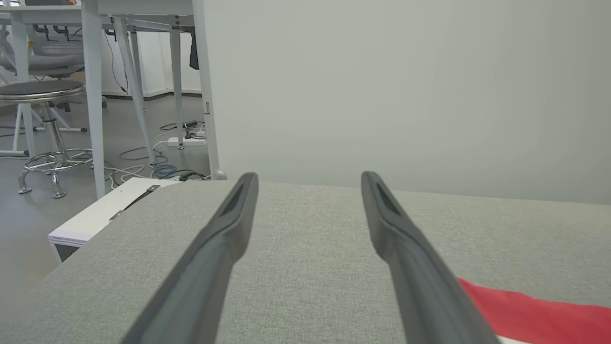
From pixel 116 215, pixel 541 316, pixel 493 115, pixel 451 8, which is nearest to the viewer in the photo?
pixel 541 316

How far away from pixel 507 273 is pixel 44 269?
1.15 m

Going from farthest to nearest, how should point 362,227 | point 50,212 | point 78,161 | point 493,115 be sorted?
point 78,161, point 50,212, point 493,115, point 362,227

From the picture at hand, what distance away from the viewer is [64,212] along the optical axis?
1023 millimetres

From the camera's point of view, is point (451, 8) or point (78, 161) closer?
point (451, 8)

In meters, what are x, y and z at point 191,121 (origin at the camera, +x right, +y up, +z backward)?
(-0.931, 0.419, -2.110)

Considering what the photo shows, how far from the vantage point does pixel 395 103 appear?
2.166ft

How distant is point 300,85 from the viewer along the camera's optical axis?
672mm

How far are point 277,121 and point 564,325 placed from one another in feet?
2.12

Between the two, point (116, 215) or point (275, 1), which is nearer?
point (275, 1)

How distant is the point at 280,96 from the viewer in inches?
27.22

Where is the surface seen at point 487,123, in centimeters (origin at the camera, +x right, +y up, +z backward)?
(45.3, 12.2, -65.2)

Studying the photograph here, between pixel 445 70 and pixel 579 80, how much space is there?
30.3 centimetres

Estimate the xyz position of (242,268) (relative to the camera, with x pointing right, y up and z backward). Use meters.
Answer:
(-0.075, -0.115, -0.316)

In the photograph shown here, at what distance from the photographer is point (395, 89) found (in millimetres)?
646

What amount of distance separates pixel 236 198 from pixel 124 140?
2047mm

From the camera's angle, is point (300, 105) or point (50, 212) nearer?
point (300, 105)

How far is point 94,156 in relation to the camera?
99.1 cm

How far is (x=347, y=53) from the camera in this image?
2.048 ft

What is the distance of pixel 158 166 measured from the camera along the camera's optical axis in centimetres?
138.7

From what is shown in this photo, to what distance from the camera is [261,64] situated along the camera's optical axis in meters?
0.66

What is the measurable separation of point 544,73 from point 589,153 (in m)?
0.26

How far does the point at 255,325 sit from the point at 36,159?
159.1 centimetres
